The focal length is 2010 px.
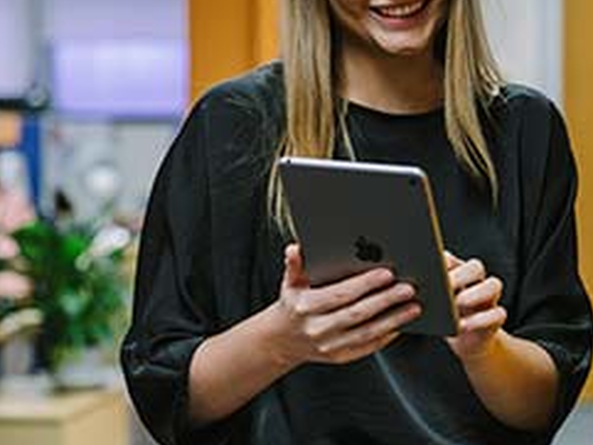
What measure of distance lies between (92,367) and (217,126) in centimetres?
260

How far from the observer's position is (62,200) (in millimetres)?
4339

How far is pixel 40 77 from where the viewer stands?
9.78m

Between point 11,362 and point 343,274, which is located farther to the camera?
point 11,362

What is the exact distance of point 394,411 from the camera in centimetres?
150

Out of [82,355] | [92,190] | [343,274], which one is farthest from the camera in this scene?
[92,190]

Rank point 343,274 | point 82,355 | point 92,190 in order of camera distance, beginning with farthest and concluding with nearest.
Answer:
point 92,190, point 82,355, point 343,274

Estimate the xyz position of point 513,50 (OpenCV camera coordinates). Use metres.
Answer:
(0.68, -0.54, 6.32)

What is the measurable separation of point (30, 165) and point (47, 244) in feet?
8.18

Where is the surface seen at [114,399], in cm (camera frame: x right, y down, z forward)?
(-36, 35, 402)

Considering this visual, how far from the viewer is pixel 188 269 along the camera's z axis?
1.54 m

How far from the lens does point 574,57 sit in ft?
19.8

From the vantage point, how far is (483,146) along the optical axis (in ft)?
4.93

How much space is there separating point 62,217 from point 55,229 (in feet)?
1.57

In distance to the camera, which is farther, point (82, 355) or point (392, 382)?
point (82, 355)

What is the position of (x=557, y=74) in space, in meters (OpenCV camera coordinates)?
(0.81, -0.46, 6.24)

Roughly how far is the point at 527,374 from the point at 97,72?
766 cm

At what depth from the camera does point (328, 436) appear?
4.94ft

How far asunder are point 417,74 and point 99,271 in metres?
2.47

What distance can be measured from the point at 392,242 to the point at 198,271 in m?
0.24

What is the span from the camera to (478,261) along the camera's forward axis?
1.43 metres

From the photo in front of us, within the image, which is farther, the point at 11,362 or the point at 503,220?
the point at 11,362

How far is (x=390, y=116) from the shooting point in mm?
1539
